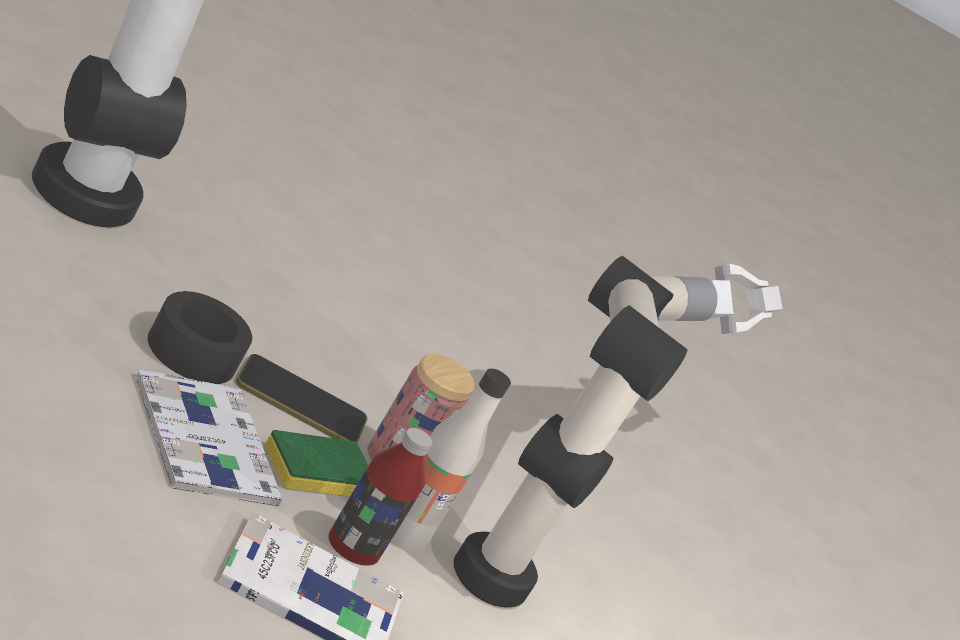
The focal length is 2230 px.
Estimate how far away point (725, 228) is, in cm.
368.8
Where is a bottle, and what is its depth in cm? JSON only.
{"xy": [451, 461], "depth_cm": 241.5}
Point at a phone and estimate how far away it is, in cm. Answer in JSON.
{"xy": [301, 399], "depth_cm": 260.6}
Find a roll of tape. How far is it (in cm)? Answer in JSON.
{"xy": [199, 337], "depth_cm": 252.9}
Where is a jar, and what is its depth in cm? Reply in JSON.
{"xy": [424, 400], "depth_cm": 252.4}
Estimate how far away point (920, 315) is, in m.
3.798
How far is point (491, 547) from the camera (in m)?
2.466
